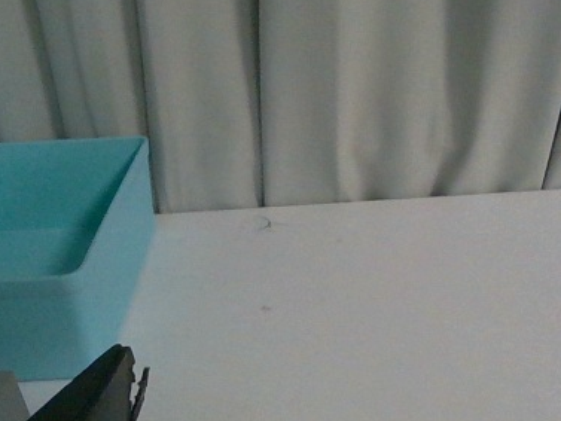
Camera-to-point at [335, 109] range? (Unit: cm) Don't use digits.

sixty-one centimetres

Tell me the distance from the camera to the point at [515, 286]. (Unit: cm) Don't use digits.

fifty-four centimetres

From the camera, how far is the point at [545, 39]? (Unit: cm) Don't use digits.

fifty-eight centimetres

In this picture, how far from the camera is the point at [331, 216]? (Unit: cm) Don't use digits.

sixty-six centimetres

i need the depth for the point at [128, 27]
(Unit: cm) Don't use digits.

fifty-seven centimetres

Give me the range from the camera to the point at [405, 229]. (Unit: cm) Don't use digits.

sixty-three centimetres

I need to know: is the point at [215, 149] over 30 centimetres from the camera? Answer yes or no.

yes

